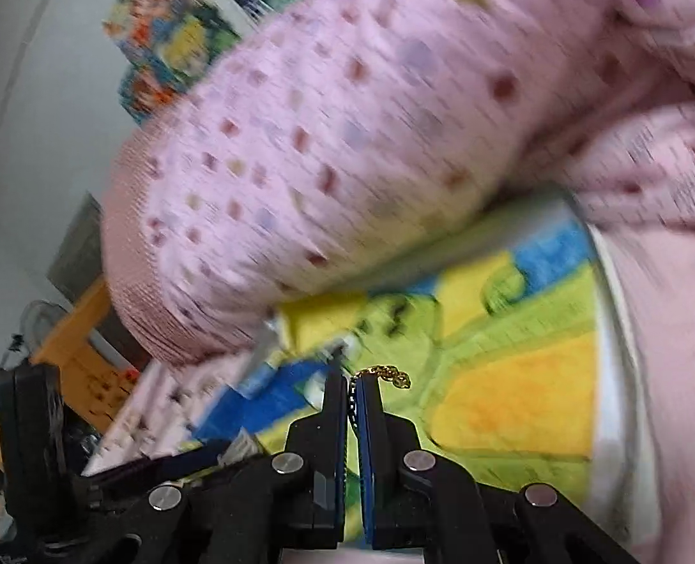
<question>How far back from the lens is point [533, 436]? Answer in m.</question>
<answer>0.181</answer>
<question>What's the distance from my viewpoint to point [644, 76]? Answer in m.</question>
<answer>0.180</answer>
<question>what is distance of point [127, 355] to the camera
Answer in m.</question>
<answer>2.033</answer>
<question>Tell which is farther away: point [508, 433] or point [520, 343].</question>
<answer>point [520, 343]</answer>
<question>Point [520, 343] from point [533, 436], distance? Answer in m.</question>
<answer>0.066</answer>
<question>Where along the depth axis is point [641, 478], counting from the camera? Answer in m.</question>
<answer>0.120</answer>
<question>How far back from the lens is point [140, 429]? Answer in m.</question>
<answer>0.514</answer>
